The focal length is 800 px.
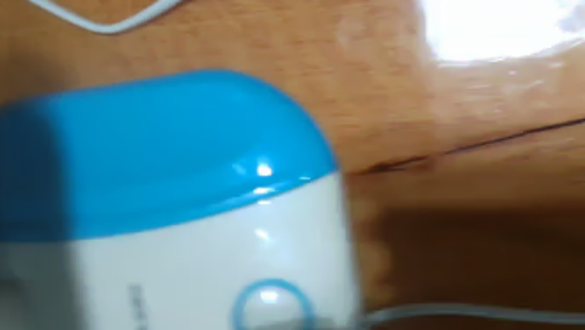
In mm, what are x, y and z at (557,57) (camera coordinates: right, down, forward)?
(86, -35, 262)

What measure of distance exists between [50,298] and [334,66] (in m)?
0.125

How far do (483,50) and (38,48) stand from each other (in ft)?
0.533

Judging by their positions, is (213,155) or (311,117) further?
(311,117)

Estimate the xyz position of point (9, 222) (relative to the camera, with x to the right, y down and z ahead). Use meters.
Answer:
(-0.098, 0.020, 0.277)

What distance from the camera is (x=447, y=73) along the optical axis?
0.886 feet

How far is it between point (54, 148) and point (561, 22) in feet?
0.570

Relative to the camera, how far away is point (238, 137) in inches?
10.19

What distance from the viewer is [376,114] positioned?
276mm

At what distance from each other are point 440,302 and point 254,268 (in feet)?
0.224

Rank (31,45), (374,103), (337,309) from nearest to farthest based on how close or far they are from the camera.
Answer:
(337,309) < (374,103) < (31,45)

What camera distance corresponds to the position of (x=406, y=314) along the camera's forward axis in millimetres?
280

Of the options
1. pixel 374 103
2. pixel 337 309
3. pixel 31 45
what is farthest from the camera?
pixel 31 45

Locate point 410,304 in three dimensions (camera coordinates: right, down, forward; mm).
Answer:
(41, 48, 279)

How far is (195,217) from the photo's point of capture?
258mm

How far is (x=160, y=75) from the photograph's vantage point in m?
0.292

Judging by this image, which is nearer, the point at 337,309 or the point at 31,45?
the point at 337,309

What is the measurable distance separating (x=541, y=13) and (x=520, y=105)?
0.030 meters

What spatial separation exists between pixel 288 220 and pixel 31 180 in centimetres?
9.2

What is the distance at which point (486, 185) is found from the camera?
0.887 feet

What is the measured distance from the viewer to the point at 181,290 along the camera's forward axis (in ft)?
0.851

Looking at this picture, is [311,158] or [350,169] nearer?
[311,158]

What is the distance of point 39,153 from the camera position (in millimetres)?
275
